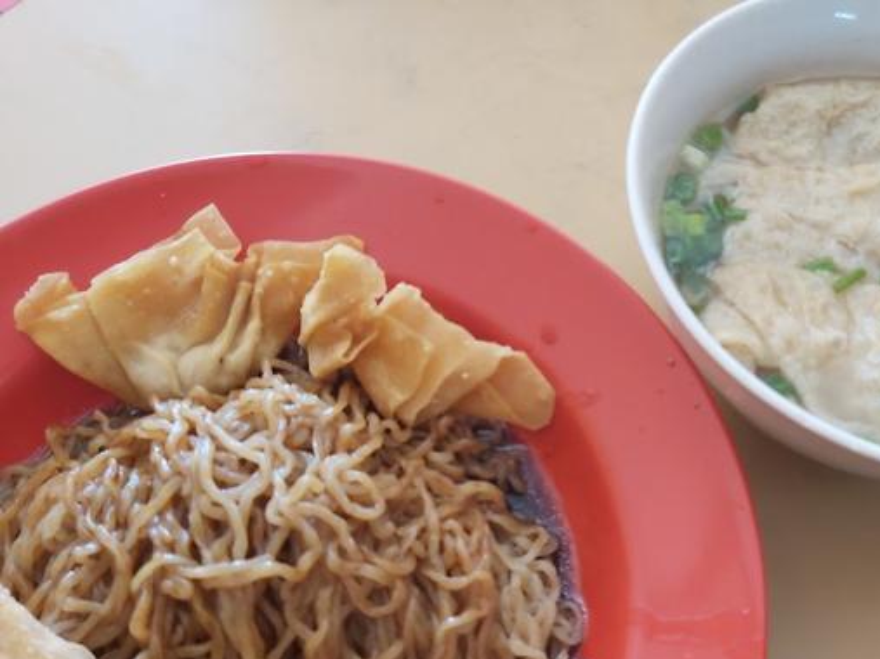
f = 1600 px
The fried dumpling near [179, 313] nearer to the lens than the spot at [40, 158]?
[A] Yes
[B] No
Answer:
[A]
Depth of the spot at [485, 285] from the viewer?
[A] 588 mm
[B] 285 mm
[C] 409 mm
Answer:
[C]
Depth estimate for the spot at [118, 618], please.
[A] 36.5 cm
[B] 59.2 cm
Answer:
[A]
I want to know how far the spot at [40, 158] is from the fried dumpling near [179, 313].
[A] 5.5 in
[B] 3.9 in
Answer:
[B]
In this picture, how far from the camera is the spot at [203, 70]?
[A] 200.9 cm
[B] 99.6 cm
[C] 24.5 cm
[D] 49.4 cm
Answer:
[D]
